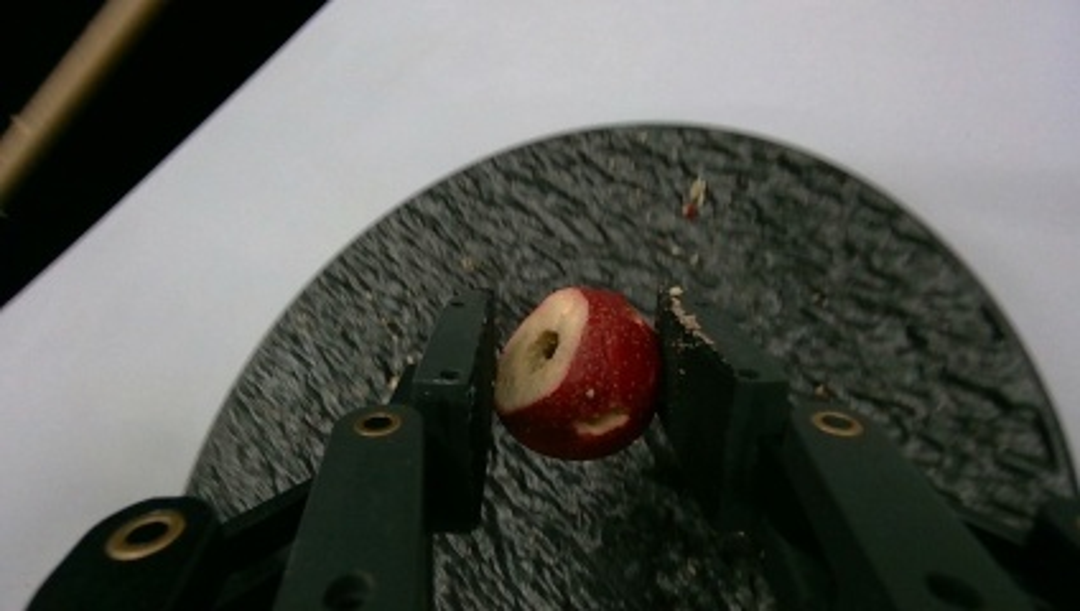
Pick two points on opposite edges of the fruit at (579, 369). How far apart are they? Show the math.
True size ≈ 3.0 cm
Opposite edges: (565, 456), (593, 288)
Size in the image = √((593 − 565)² + (456 − 288)²) = 170 px
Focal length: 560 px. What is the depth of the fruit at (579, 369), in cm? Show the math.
Depth = focal length × true size / size in the image = 560 × 3.0 / 170 = 9.9 cm
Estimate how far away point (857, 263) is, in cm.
12.4
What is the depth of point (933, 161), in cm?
15.2
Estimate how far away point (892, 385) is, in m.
0.108
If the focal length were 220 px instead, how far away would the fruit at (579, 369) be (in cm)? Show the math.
Depth = focal length × true size / size in the image = 220 × 3.0 / 170 = 3.9 cm
